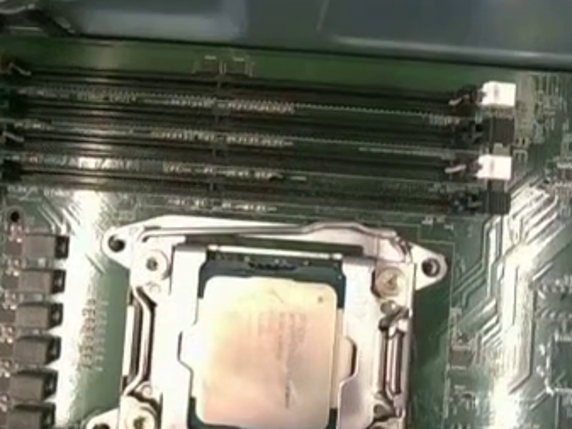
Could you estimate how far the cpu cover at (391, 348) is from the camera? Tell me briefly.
About 19.6 cm.

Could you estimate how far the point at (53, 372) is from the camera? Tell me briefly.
About 19.7 cm.

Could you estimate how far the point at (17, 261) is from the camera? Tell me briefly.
About 19.9 cm.

